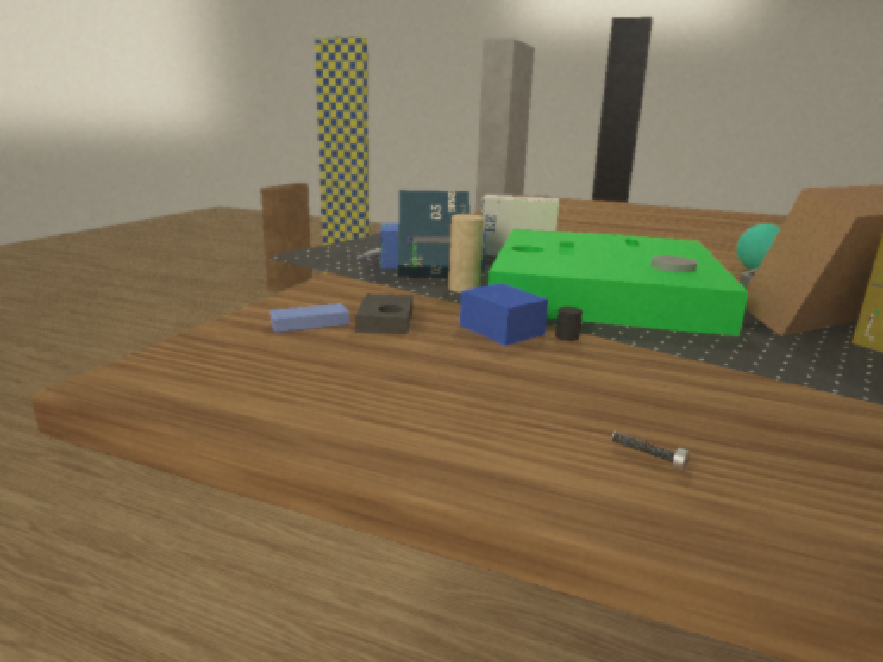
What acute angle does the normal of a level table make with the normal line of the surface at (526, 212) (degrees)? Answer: 90°
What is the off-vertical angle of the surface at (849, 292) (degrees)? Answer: 18°
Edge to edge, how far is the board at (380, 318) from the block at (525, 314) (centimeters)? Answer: 4.2 cm
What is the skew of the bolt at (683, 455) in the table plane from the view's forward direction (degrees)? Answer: 53°
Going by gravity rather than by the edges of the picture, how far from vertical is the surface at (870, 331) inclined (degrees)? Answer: 0°
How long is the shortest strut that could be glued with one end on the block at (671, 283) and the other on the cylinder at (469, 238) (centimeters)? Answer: 1.6 cm
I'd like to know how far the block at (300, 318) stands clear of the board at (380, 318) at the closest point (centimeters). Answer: 0.7 cm
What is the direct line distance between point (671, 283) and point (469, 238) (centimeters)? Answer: 18.7 cm
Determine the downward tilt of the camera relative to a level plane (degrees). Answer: 20°
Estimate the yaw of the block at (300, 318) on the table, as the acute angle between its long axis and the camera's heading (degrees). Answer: 67°
